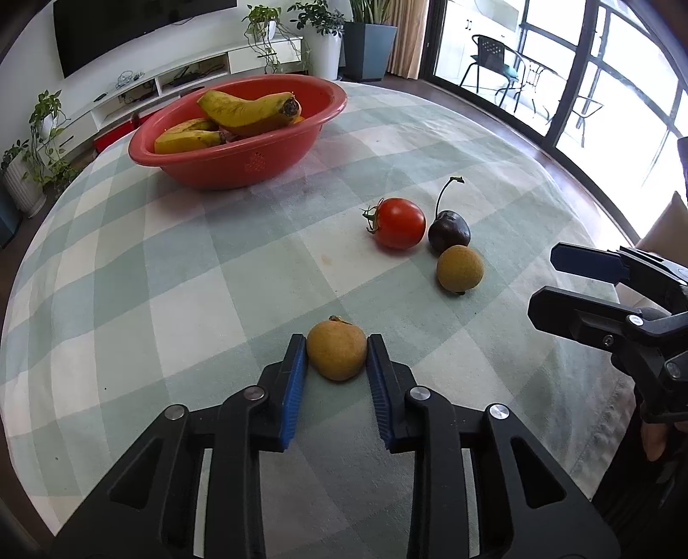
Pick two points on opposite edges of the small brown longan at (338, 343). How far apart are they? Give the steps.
Physical span ≈ 3.0 cm
Edges: (322, 376), (349, 322)
Span in pixels = √((349 − 322)² + (376 − 322)²) = 60 px
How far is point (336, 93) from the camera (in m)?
0.21
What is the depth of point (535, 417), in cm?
11.2
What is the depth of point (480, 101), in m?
1.84
